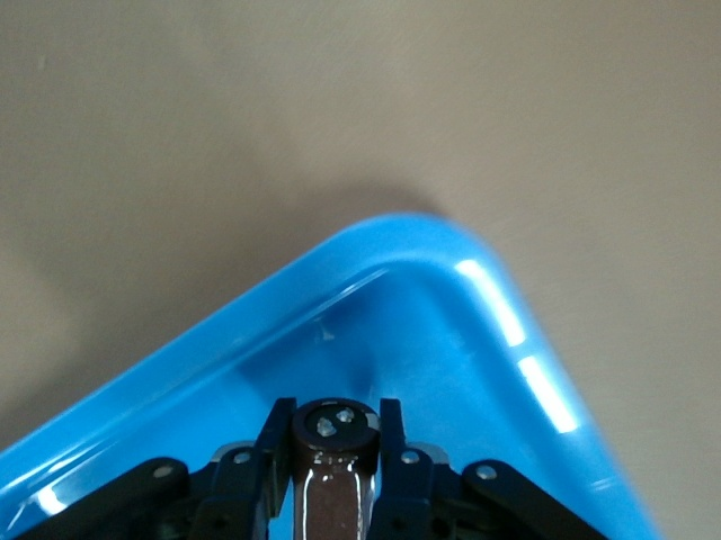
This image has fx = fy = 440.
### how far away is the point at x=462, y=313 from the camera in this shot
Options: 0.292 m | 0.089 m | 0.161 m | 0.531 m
0.161 m

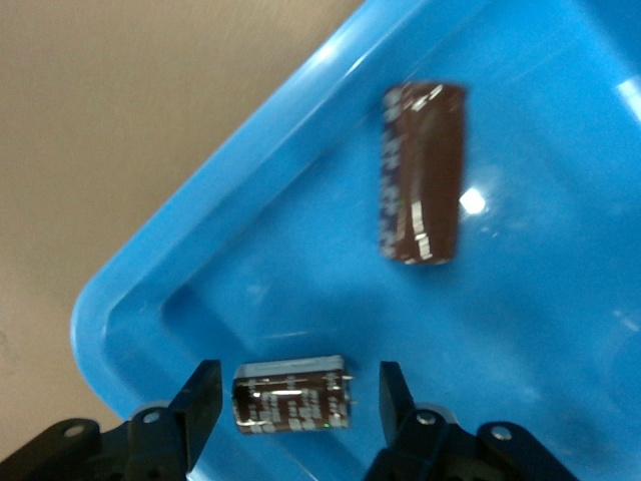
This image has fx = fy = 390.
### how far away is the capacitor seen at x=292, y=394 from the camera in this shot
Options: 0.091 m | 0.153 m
0.153 m

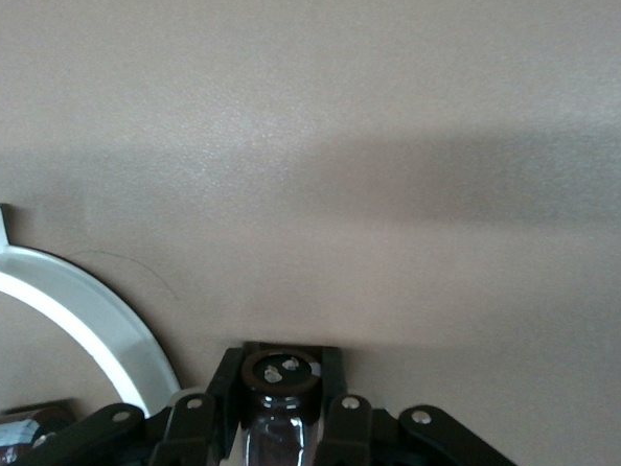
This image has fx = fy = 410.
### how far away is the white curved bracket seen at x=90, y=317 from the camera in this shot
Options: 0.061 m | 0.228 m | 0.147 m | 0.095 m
0.147 m

